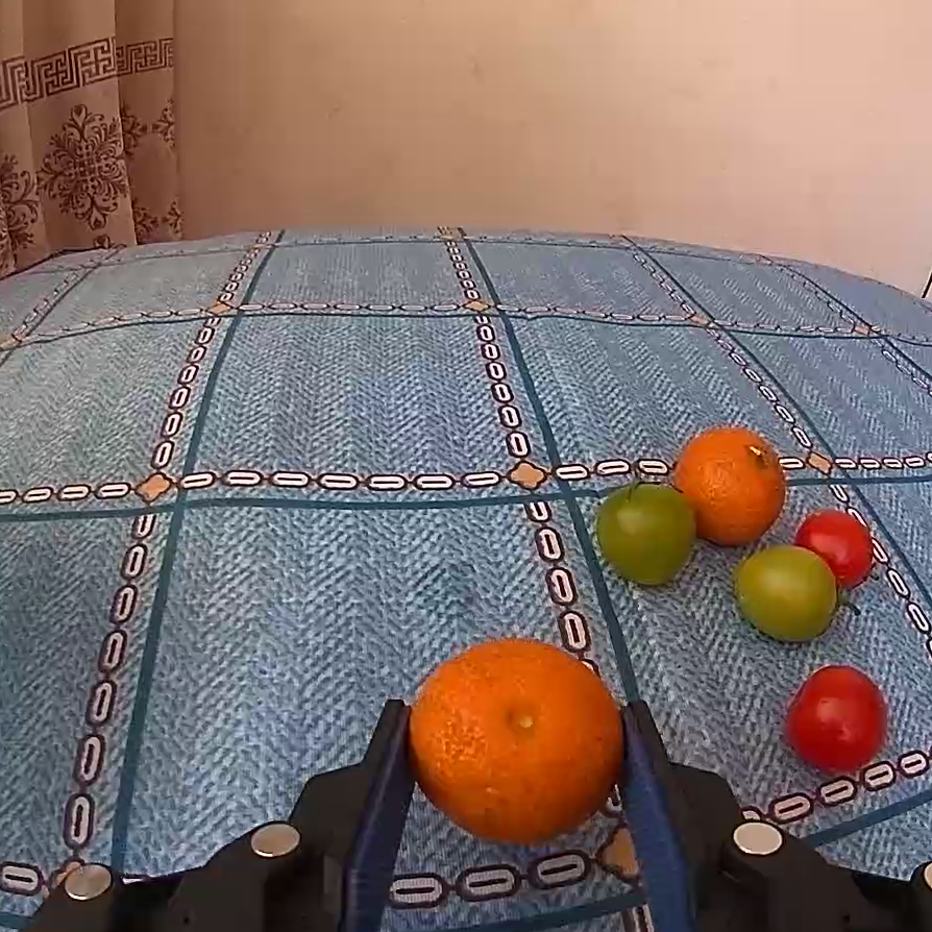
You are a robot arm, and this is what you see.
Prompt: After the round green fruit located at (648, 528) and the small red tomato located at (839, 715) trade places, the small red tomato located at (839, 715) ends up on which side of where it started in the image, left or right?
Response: Left

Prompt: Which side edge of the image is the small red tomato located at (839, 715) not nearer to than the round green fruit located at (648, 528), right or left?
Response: Left

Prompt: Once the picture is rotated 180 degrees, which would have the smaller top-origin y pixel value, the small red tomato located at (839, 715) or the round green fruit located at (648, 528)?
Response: The small red tomato

